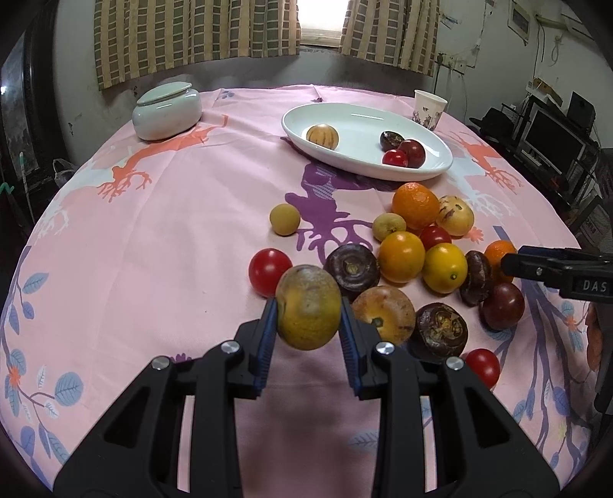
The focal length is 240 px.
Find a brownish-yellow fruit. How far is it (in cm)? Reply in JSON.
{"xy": [308, 307], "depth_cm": 9.8}
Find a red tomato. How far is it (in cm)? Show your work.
Position in the image: (269, 271)
Edges: (254, 290), (279, 250)
Apparent size = sqrt((279 - 254)**2 + (290 - 250)**2) = 47 px
True size ~ 3.1 cm
Distance from the camera = focal length * true size / apparent size = 240 * 3.1 / 47 = 15.8 cm
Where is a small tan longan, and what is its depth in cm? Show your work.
Position in the image: (284, 218)
Edges: (285, 203), (285, 236)
Apparent size = 236 - 203 = 33 px
True size ~ 2.8 cm
Distance from the camera = focal length * true size / apparent size = 240 * 2.8 / 33 = 20.4 cm
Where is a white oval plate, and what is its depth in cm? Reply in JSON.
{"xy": [368, 115], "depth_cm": 38.6}
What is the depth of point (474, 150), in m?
0.371
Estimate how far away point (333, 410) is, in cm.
11.0
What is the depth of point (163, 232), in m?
0.188
